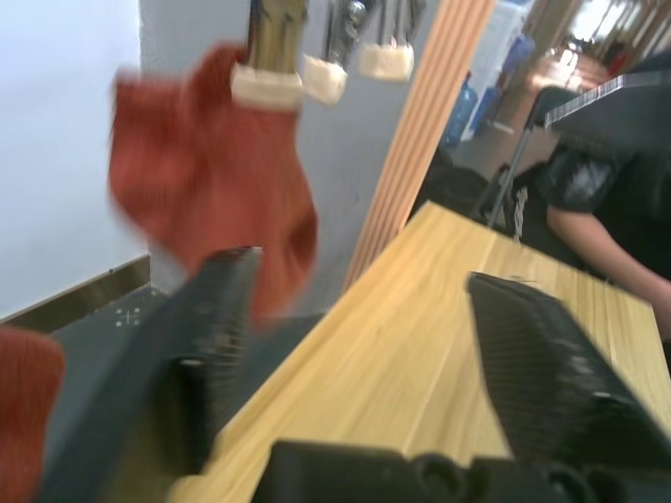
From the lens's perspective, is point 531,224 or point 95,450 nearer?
point 95,450

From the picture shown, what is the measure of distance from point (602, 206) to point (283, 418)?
81.2 centimetres

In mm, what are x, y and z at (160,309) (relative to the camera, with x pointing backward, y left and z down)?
(-74, 30, 11)

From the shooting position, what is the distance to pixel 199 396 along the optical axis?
0.07m

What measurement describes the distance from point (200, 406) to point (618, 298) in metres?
0.51

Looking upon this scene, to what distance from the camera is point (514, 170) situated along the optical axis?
1.02m

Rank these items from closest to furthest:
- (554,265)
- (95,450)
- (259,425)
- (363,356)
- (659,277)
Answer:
(95,450), (259,425), (363,356), (554,265), (659,277)

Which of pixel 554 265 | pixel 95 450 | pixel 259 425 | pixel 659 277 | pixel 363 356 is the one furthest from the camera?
pixel 659 277

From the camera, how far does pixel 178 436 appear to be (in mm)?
72

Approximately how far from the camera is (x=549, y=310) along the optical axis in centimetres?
7.7

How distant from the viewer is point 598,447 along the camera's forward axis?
0.07 meters

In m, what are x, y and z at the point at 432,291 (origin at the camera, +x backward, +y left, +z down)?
(-0.374, -0.091, 0.040)

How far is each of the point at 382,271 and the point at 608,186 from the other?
64.6 cm

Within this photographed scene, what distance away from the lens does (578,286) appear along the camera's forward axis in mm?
445

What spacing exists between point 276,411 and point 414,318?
0.470 feet

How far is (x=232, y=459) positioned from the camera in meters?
0.22

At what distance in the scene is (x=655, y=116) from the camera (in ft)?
0.45

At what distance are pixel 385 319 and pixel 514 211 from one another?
31.16 inches

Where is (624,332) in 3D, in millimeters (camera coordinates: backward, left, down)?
(-398, -287, 83)

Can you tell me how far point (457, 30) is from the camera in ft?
1.08

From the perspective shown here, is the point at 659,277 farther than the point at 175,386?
Yes

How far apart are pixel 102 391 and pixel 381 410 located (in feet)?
0.74
